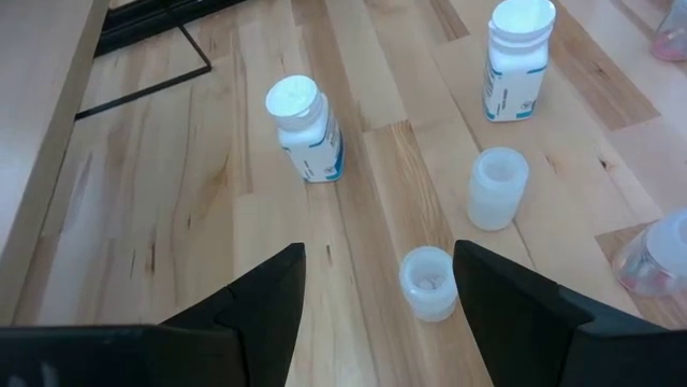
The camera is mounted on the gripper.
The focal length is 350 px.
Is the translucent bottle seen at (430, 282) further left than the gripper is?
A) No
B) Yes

A

